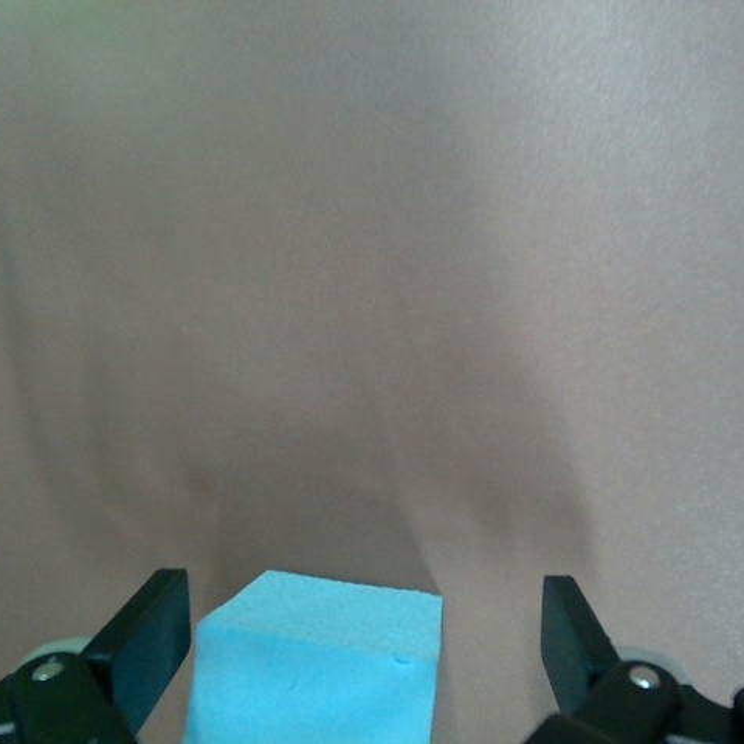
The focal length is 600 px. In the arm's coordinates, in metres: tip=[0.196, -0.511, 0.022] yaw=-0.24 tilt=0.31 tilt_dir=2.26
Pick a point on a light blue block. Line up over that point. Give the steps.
Light blue block: pixel (321, 659)
Going straight down, the gripper lands at: (367, 605)
Offset right in the image ≈ -0.003 m
Offset up in the image ≈ -0.005 m
Image right, in the arm's axes = (cos(yaw), sin(yaw)) = (cos(-0.24), sin(-0.24)) = (0.971, -0.238)
Image up, in the arm's axes = (-sin(yaw), cos(yaw)) = (0.238, 0.971)
Move = offset right * image right + offset up * image up = -0.003 * (0.971, -0.238) + (-0.005) * (0.238, 0.971) = (-0.004, -0.004) m
New position = tip + move = (0.196, -0.511) + (-0.004, -0.004) = (0.192, -0.515) m
Distance to move = sqrt((-0.004)^2 + (-0.004)^2) = 0.006 m
Already lined up (within 0.02 m)? 0.006 < 0.02, so yes
